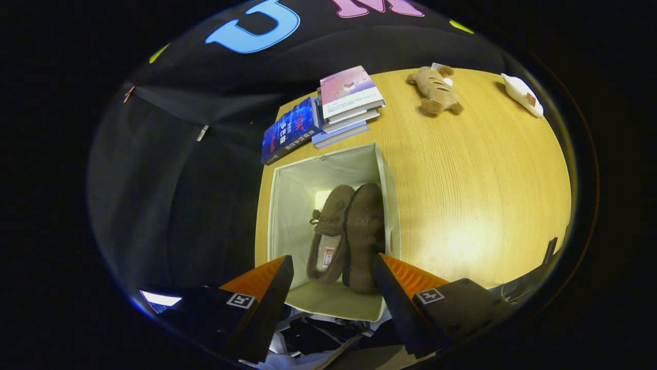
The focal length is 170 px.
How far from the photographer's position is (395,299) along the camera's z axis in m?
0.081

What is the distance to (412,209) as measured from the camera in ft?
1.093

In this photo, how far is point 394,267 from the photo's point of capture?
0.378ft

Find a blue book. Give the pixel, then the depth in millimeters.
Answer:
(290, 131), 492 millimeters

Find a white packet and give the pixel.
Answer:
(522,94)

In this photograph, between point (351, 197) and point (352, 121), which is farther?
point (352, 121)

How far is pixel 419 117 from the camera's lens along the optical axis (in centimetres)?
37.1

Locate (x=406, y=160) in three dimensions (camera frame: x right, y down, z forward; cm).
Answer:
(17.2, -8.3, 36.6)

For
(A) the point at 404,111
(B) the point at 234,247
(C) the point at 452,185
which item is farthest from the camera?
(B) the point at 234,247

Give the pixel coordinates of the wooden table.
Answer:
(472, 189)

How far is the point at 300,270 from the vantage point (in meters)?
0.326

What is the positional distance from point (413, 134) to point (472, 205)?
242 millimetres

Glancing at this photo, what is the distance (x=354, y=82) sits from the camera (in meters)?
0.386

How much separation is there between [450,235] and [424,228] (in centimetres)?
6.2

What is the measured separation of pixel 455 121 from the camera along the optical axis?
12.36 inches

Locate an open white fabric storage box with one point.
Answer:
(288, 205)

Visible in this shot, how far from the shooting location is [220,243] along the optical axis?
0.663m

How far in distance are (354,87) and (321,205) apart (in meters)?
0.382

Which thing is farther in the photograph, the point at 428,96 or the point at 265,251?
the point at 265,251

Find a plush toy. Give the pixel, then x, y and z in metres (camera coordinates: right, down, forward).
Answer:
[435,89], at (0.261, -0.300, 0.294)

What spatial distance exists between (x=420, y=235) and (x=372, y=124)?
35.5 cm

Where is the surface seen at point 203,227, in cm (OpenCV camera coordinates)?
(-63.4, 19.9, 61.8)
